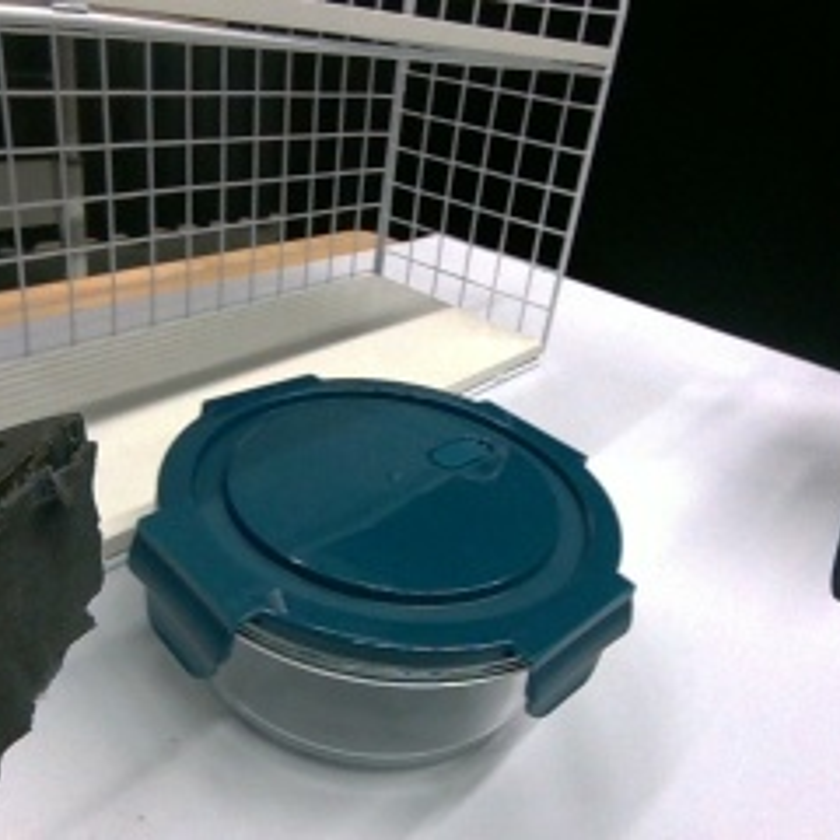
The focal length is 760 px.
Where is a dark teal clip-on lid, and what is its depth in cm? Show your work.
Pixel: (383, 554)
Edge pixels: (156, 511), (615, 567)
Apparent size = sqrt((615 - 156)^2 + (567 - 511)^2) = 462 px
Physical size ≈ 13.6 cm
Distance = focal length * physical size / apparent size = 760 * 13.6 / 462 = 22.4 cm
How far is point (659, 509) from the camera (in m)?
0.384
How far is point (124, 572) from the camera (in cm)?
28.9
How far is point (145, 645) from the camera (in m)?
0.261
